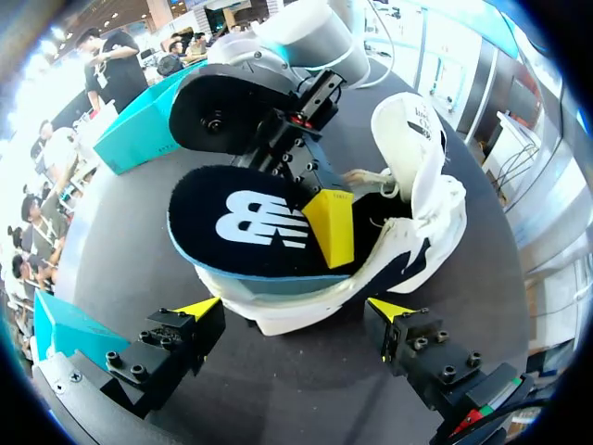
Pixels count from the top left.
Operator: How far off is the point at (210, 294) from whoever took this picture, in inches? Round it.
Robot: 8 inches
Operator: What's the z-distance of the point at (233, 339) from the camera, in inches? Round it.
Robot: 7 inches
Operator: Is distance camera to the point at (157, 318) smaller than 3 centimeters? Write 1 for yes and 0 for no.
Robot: 0
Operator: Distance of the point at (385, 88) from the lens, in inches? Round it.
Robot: 16 inches
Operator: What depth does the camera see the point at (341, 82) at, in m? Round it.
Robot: 0.10 meters
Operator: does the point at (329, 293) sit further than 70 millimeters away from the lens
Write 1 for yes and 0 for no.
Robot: 1
